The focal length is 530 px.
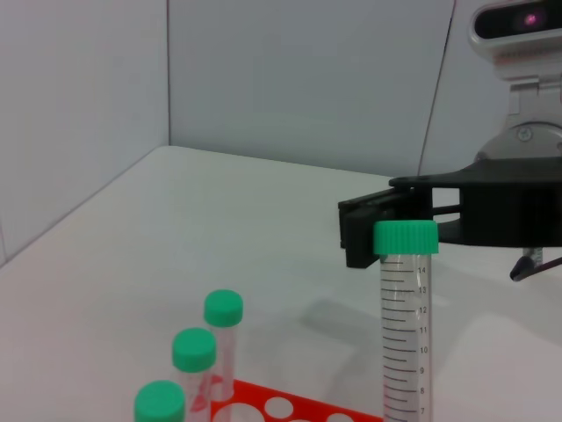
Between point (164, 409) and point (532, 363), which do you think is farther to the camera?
point (532, 363)

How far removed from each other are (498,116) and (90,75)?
1.705 ft

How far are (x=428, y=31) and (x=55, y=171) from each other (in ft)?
1.587

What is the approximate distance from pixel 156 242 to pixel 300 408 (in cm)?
29.6

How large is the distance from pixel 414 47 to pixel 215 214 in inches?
13.52

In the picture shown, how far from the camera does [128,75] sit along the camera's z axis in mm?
653

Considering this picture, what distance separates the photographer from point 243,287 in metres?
0.499

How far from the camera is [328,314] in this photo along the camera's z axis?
18.73 inches

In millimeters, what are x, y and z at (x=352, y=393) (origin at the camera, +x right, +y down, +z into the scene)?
(57, 132, 394)

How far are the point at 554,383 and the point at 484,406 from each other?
0.240 feet

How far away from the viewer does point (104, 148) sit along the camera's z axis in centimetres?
63.1

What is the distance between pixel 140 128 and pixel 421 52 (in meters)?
0.385

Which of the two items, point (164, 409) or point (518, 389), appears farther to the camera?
point (518, 389)

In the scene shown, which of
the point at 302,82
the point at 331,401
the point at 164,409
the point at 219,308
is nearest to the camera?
the point at 164,409

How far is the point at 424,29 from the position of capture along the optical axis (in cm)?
69.3

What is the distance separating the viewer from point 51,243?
53.3 centimetres

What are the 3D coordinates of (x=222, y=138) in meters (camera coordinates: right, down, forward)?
(-0.078, -0.112, 0.799)

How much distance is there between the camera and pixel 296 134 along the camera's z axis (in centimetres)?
78.1

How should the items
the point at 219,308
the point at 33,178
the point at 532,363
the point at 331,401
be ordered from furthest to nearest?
the point at 33,178 > the point at 532,363 > the point at 331,401 > the point at 219,308

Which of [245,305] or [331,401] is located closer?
[331,401]

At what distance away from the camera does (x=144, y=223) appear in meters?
0.587

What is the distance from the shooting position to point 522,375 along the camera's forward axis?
1.409 ft

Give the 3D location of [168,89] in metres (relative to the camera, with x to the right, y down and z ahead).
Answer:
(-0.154, -0.179, 0.774)
